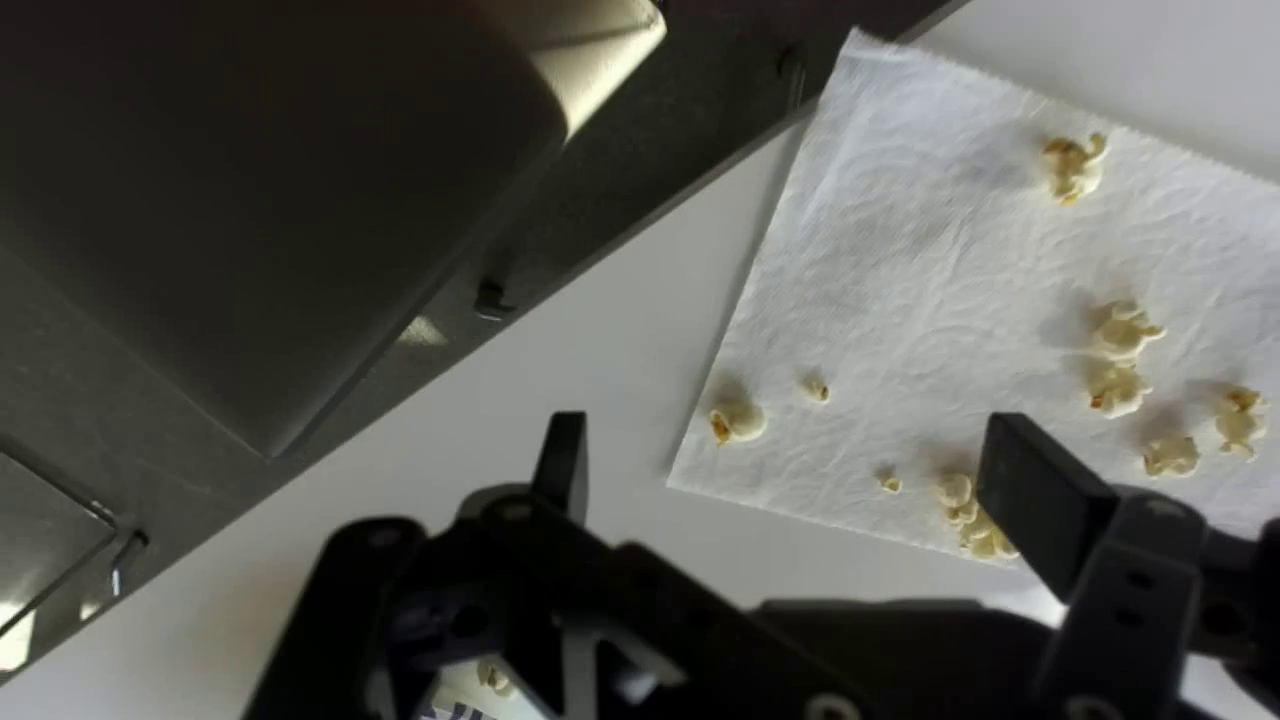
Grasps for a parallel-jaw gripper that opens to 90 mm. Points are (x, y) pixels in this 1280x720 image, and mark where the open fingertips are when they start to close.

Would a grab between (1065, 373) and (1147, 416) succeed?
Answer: Yes

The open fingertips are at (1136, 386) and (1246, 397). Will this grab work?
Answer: No

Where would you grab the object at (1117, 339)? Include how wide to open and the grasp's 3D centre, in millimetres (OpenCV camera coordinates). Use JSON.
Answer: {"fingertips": [[1094, 438], [1138, 271]], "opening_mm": 71, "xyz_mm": [180, -2, 281]}

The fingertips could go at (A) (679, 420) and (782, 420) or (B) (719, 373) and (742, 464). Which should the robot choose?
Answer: B

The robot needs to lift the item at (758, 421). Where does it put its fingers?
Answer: [[727, 384], [745, 451]]

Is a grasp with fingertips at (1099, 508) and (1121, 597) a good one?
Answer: No

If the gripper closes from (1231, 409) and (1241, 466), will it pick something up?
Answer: No

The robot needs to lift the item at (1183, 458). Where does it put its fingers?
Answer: [[1162, 424], [1169, 482]]

